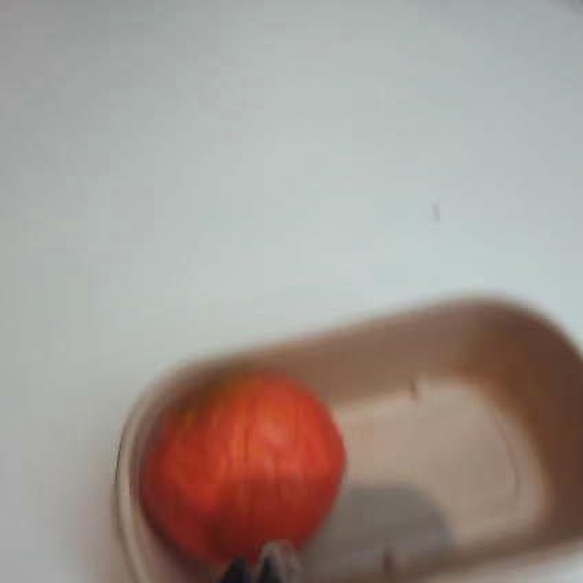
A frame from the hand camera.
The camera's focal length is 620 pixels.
(1) Pretend the robot grabs the reddish orange at (242, 470) and brings it to the beige paper lunchbox at (492, 459). Does the gripper carry it left or right in the frame?
Solution: right
(2) In this gripper camera view, is the reddish orange at (242, 470) too wide to fit between fingers that open to 10 cm?
Solution: No
